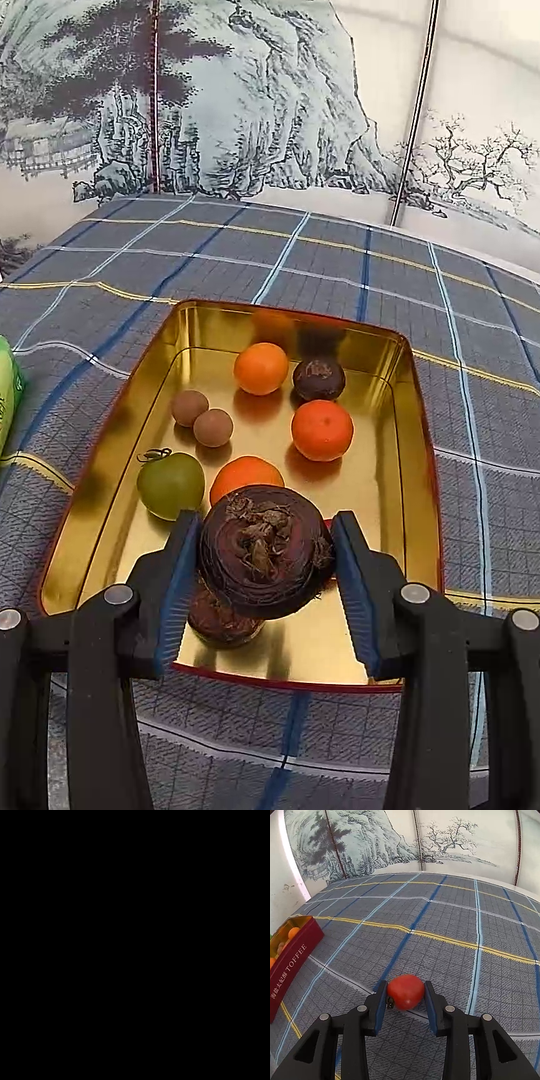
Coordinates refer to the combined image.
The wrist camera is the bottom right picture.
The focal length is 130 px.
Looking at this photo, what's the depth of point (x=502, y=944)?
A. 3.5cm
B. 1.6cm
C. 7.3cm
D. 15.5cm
D. 15.5cm
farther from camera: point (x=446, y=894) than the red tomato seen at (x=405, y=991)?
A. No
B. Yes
B. Yes
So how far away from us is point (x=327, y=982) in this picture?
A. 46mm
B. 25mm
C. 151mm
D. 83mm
C. 151mm
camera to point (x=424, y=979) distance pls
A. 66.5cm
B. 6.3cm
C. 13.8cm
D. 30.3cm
C. 13.8cm
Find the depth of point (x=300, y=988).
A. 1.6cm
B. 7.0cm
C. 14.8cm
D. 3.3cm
C. 14.8cm
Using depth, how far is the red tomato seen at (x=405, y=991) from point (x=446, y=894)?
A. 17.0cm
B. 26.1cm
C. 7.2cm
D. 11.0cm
B. 26.1cm
